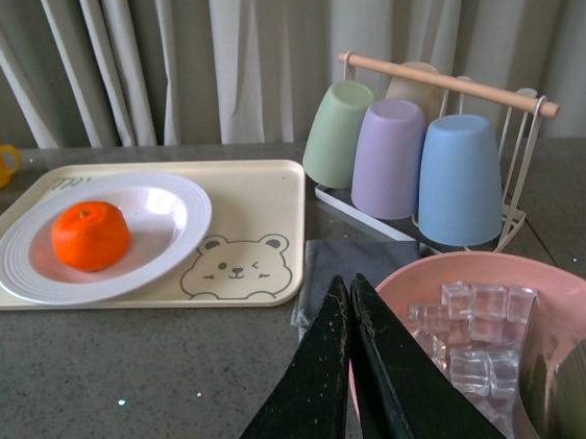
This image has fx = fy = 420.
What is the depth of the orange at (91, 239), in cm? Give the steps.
Actual size ≈ 7.3 cm
Edge pixels: (76, 203), (103, 268)
Size in the image = √((103 − 76)² + (268 − 203)²) = 70 px
Distance = focal length × actual size / size in the image = 420 × 7.3 / 70 = 43.8 cm
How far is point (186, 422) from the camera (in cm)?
30.5
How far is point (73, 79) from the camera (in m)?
0.61
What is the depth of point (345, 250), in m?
0.44
